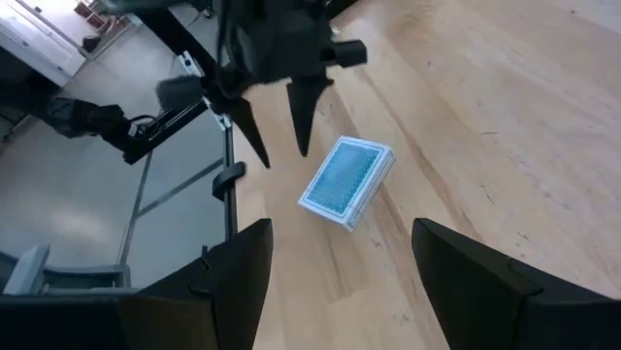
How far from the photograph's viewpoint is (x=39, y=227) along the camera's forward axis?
3195 millimetres

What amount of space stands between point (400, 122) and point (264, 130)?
0.216m

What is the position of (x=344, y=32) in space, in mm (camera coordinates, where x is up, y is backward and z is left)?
(232, -503, -53)

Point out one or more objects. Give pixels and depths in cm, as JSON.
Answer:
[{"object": "pack", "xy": [346, 180], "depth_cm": 31.1}]

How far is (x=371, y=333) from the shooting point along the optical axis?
24.0 centimetres

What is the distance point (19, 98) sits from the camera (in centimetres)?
59.9

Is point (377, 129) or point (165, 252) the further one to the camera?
point (165, 252)

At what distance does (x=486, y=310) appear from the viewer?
2.65 inches

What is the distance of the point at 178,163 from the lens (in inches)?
94.12

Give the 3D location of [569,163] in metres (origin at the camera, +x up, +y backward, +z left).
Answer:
(0.010, -0.230, -0.191)

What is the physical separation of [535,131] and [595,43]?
0.332 ft

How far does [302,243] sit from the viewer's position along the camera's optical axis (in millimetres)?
322

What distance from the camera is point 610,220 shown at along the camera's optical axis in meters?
0.200

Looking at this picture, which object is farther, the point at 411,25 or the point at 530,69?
the point at 411,25

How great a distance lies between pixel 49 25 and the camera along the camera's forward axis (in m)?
4.468

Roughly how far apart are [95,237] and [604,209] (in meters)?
2.985

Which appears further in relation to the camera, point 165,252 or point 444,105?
point 165,252

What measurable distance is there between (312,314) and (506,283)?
23.8 cm
